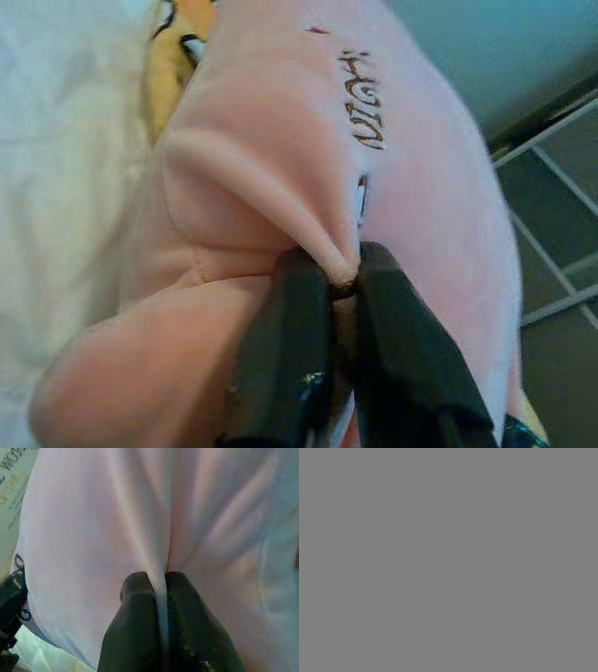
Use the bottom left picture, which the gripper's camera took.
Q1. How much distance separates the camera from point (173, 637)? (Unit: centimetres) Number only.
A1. 6.5

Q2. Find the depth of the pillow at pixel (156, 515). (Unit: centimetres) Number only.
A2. 9.3

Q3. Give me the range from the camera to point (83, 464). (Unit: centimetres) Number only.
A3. 10.8

